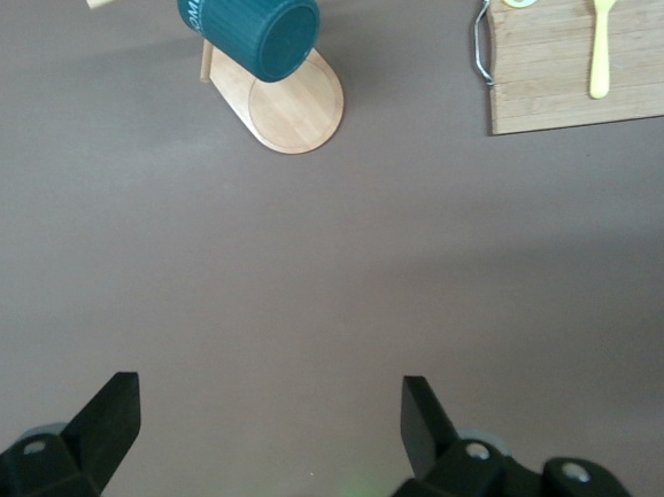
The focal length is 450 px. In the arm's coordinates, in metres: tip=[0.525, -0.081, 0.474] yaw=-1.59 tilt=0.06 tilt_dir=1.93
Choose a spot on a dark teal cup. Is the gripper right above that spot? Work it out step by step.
Dark teal cup: pixel (244, 5)
Going straight down, the gripper lands at: (312, 239)
Gap right in the picture ≈ -0.039 m
Gap up in the picture ≈ 0.215 m
Picture right, in the arm's axes = (cos(yaw), sin(yaw)) = (cos(-1.59), sin(-1.59)) = (-0.019, -1.000)
Picture up, in the arm's axes = (-sin(yaw), cos(yaw)) = (1.000, -0.019)
Move = gap right · picture right + gap up · picture up = -0.039 · (-0.019, -1.000) + 0.215 · (1.000, -0.019) = (0.216, 0.035) m
New position = tip + move = (0.525, -0.081) + (0.216, 0.035) = (0.741, -0.046) m
Distance to move = √(0.216² + 0.035²) = 0.219 m
Lined up (within 0.02 m)? 0.219 ≥ 0.02, so no
